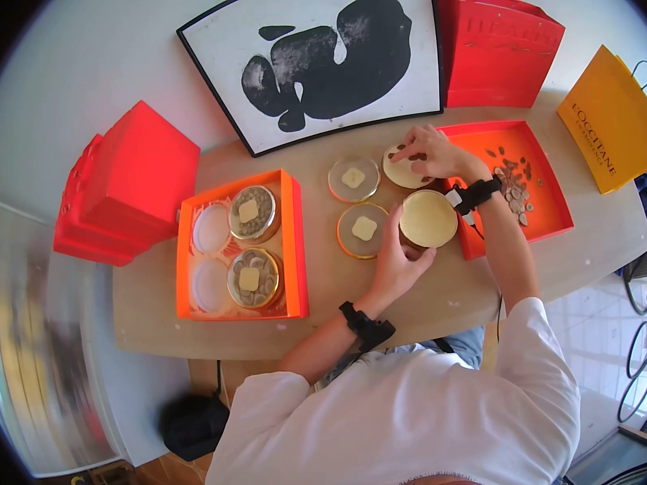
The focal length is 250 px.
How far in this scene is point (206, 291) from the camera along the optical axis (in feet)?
1.684

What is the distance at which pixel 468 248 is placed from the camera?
1.282 feet

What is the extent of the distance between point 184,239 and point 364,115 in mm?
509

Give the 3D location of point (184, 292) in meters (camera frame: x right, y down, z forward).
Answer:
(-0.318, 0.111, 0.494)

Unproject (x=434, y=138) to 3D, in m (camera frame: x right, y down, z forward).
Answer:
(0.192, -0.185, 0.380)

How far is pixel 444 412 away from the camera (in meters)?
0.194

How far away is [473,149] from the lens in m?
0.472

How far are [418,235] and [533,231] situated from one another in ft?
0.925

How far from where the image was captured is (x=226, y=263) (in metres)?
0.498

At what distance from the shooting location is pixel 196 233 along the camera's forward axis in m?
0.546

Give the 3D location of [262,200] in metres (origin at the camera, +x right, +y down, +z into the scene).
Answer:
(-0.121, -0.083, 0.475)

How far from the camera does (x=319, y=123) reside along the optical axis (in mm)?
531

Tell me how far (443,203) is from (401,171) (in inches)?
4.22

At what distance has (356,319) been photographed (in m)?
0.392

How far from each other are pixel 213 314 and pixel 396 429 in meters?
0.425

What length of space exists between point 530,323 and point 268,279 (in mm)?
433

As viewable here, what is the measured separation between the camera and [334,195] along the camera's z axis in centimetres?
51.8

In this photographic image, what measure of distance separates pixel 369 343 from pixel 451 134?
0.503 metres
